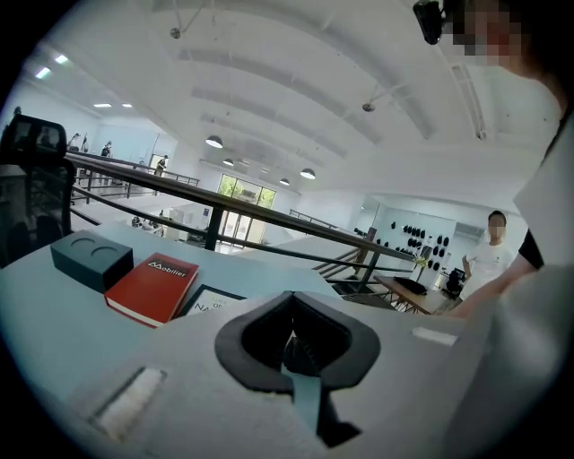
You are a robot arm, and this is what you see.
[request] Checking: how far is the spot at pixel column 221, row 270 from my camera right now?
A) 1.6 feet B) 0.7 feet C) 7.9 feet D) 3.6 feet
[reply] A
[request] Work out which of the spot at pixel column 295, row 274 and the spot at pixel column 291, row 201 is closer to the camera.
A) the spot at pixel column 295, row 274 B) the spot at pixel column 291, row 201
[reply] A
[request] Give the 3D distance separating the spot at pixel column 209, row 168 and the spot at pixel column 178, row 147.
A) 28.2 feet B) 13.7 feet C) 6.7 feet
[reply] C
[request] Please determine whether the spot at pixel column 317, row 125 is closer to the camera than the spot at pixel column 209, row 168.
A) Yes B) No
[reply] A
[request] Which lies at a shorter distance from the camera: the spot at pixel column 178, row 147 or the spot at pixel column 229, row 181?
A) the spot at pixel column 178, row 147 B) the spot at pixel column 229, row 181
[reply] A
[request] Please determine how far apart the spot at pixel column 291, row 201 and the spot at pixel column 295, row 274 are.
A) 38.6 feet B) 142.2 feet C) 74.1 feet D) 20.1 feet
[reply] D
